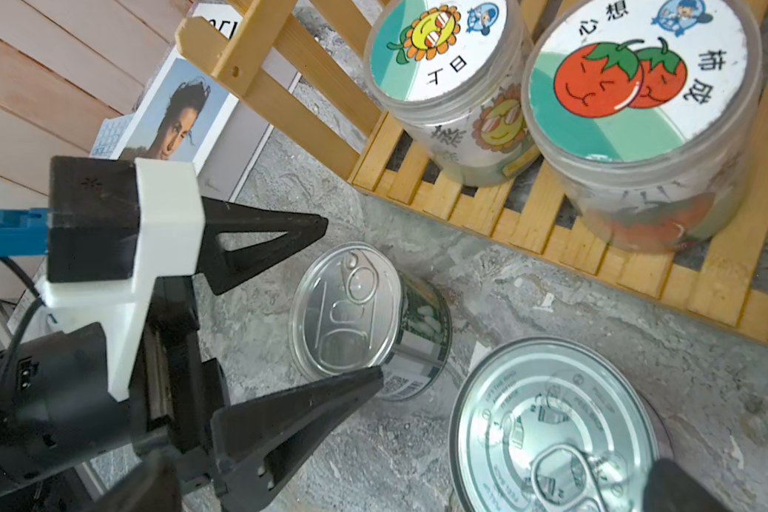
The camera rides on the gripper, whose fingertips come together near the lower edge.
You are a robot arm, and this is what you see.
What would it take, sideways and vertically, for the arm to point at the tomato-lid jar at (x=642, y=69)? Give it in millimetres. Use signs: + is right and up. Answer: [86, 46]
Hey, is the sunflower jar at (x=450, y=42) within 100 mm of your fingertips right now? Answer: nope
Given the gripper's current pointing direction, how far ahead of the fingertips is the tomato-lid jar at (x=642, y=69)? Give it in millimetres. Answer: 125
